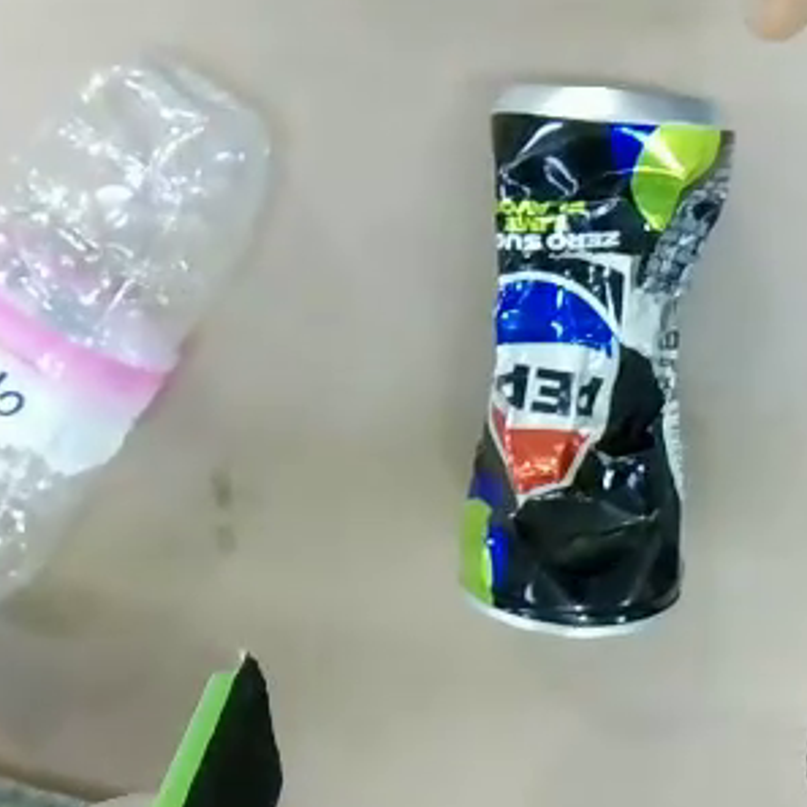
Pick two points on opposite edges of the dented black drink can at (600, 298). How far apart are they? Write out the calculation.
Actual span ≈ 10.9 cm
Edge pixels: (580, 632), (614, 87)
Span in pixels = √((614 − 580)² + (632 − 87)²) = 546 px
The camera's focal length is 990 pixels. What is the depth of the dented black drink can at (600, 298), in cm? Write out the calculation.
Depth = focal length × actual span / span in pixels = 990 × 10.9 / 546 = 19.8 cm
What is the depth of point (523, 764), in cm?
26.5
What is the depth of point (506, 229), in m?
0.190
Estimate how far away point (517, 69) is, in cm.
22.1
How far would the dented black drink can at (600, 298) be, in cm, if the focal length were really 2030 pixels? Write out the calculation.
Depth = focal length × actual span / span in pixels = 2030 × 10.9 / 546 = 40.5 cm
